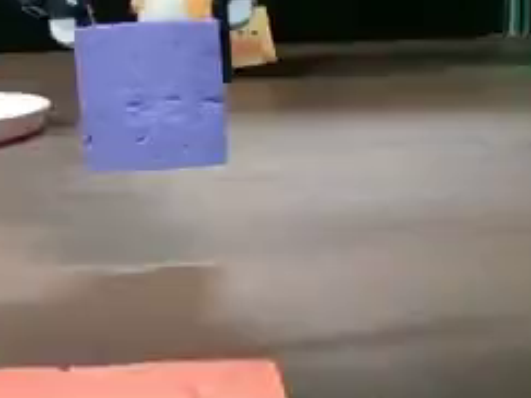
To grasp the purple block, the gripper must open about 54 millimetres.
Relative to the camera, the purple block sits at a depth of 318 millimetres.
